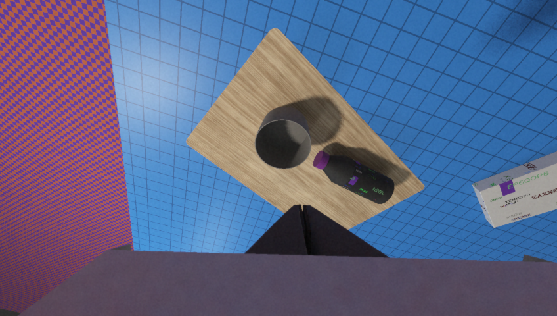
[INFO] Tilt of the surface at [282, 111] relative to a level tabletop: 87°
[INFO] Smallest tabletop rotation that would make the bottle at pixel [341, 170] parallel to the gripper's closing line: 28°
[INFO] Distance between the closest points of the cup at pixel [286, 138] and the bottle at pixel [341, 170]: 3 cm
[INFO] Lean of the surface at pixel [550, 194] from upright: 90°
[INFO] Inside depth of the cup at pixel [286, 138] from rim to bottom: 5 cm
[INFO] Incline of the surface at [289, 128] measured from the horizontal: 0°
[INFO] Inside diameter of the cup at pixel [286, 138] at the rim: 8 cm
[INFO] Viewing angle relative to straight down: 34°
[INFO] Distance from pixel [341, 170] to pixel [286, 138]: 11 cm
